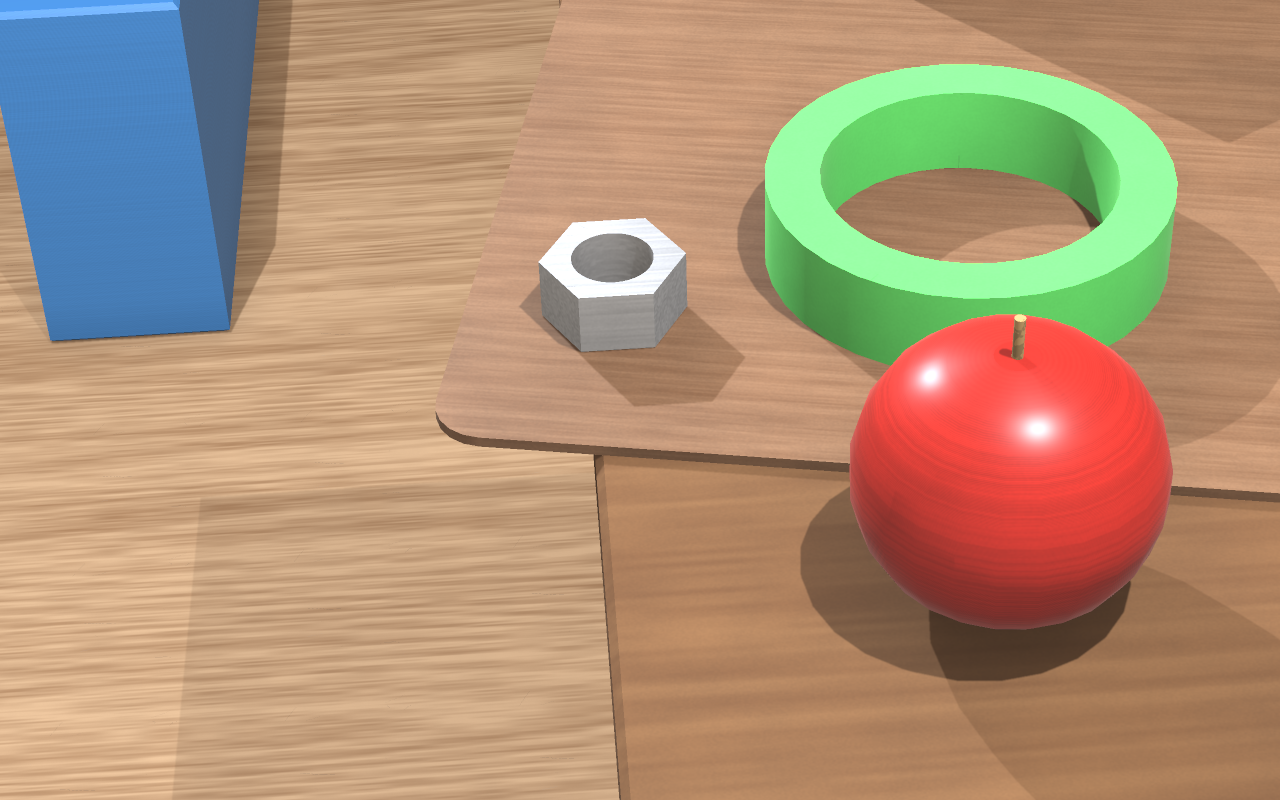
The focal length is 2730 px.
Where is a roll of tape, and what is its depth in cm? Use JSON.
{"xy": [974, 133], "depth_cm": 73.1}
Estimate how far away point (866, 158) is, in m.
0.726
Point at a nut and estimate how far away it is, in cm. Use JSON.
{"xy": [613, 284], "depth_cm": 67.4}
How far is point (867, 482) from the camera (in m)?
0.583
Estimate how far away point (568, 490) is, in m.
1.913
